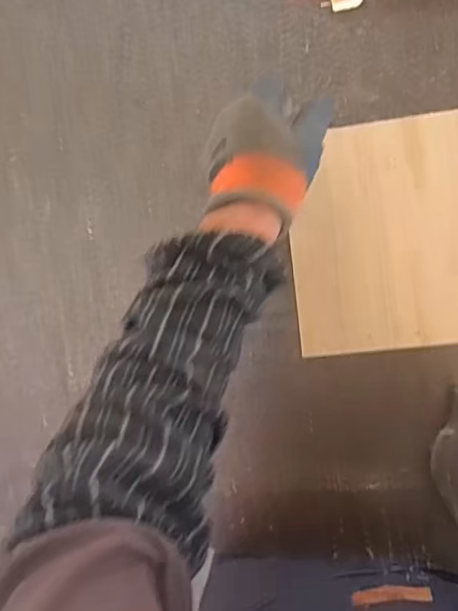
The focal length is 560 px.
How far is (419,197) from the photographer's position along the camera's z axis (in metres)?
0.542

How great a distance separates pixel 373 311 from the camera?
54.7cm

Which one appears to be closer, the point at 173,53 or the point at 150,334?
the point at 150,334

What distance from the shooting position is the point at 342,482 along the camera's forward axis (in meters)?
0.600

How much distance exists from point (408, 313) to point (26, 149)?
0.455 m

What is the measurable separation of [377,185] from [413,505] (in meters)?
0.326

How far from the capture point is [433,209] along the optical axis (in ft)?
1.765

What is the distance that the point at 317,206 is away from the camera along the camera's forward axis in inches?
22.13

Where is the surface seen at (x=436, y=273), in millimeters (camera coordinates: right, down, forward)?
(202, -32, 535)

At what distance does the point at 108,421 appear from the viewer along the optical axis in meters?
0.361

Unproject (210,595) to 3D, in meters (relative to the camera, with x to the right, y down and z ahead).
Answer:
(-0.016, 0.281, 0.590)

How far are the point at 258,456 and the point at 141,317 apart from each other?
29.1 centimetres

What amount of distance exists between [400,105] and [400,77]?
3.0 centimetres

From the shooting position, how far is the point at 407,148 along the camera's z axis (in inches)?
21.39

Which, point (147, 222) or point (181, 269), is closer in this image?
point (181, 269)

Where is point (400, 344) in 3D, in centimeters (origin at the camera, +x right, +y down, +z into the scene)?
(16.7, 3.8, 54.4)

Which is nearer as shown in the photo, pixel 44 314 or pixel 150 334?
pixel 150 334

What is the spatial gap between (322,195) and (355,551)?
36.9 cm

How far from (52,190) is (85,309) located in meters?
0.138

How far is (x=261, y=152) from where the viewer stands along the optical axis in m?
0.420

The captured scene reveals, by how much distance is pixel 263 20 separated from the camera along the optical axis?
0.578 m

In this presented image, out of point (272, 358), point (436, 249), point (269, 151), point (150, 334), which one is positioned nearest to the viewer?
point (150, 334)

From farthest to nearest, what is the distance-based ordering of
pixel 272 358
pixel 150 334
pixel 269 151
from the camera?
pixel 272 358
pixel 269 151
pixel 150 334
